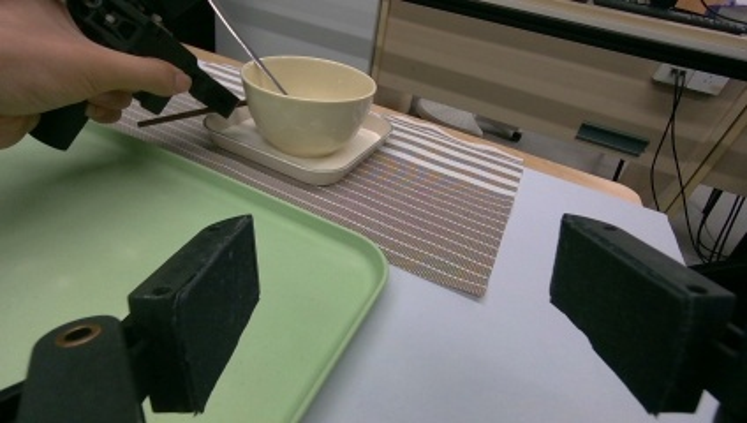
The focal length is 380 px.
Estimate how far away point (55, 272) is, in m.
0.208
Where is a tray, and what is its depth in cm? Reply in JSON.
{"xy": [110, 201], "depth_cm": 26.3}
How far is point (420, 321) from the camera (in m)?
0.226
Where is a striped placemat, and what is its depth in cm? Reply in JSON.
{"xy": [423, 198], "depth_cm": 33.8}
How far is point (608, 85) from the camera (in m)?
1.191
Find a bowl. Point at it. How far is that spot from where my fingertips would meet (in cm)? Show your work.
Where the fingertips would meet: at (402, 240), depth ≈ 11.2 cm
Bowl: at (307, 120), depth ≈ 31.1 cm
Forward = object depth − fingertip depth = 31.1 − 11.2 = 19.9 cm
Right of the fingertips ≈ -6.1 cm
Down from the fingertips ≈ -8.3 cm
Distance = √(forward² + right² + down²) = √(19.9² + (-6.1)² + (-8.3)²) = 22.4 cm
